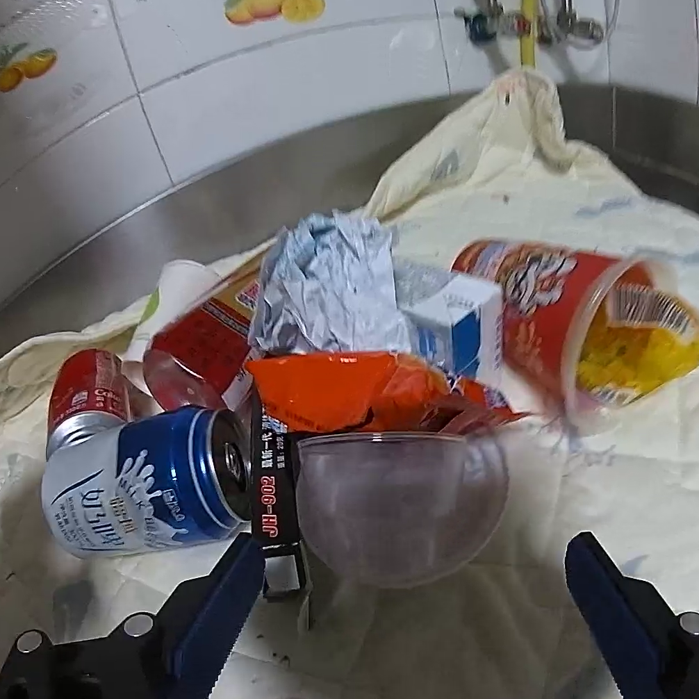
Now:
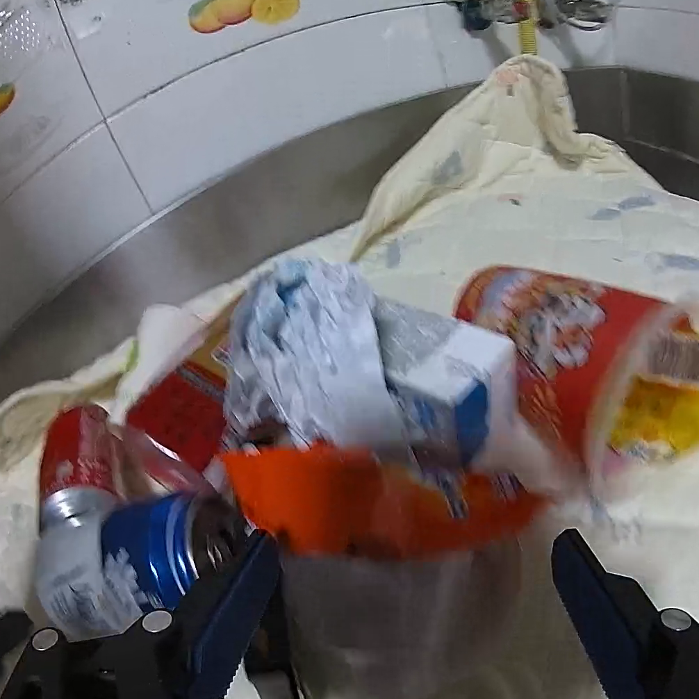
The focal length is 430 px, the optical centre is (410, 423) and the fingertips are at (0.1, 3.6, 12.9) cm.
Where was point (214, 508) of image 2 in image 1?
[228, 427]
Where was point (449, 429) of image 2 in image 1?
[446, 352]
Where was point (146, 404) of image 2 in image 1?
[173, 332]
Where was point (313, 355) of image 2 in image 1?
[337, 281]
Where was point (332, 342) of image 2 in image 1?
[353, 273]
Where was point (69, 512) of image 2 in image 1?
[81, 434]
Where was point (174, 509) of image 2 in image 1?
[197, 419]
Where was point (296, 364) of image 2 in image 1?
[322, 288]
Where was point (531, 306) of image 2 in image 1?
[517, 263]
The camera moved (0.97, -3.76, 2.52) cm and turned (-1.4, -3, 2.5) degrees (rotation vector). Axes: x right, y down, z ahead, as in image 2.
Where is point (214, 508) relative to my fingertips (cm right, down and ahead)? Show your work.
Same point in image 1: (228, 427)
Lens distortion: too large to triangulate
Depth by eye ≈ 16.1 cm
Right of the camera ≈ -8.1 cm
Down from the camera ≈ 3.5 cm
From the fingertips = (right, down, depth) − fingertips = (-8.1, 3.5, 16.1) − (0.1, 3.6, 12.9) = (-8.2, -0.1, 3.2) cm
Between the fingers? no
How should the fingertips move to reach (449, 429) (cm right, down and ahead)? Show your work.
Same point in image 1: (446, 352)
Lens distortion: small
Without the rotation = (446, 352) rotated by (1.4, 3, -2.5) degrees = (466, 339)
Disparity in y = 339 − 429 = -90 px
Pixels from centre = 339 − 423 = -84 px
Depth = (focal length × move down − pixels from centre × move ahead) ÷ disparity = (430 × (-3.76) − (-84) × 2.52) ÷ (-90) = (-1616.8 − (-211.68)) ÷ (-90) = -1405.12 ÷ (-90) = 15.6 cm
Right of the camera = (x − centre x) × depth ÷ focal length = (449 − 410) × 15.6 ÷ 430 = 1.4 cm
Down from the camera = (y − centre y) × depth ÷ focal length = (429 − 423) × 15.6 ÷ 430 = 0.2 cm
From the fingertips = (right, down, depth) − fingertips = (1.4, 0.2, 15.6) − (0.1, 3.6, 12.9) = (1.3, -3.4, 2.7) cm
Between the fingers? no
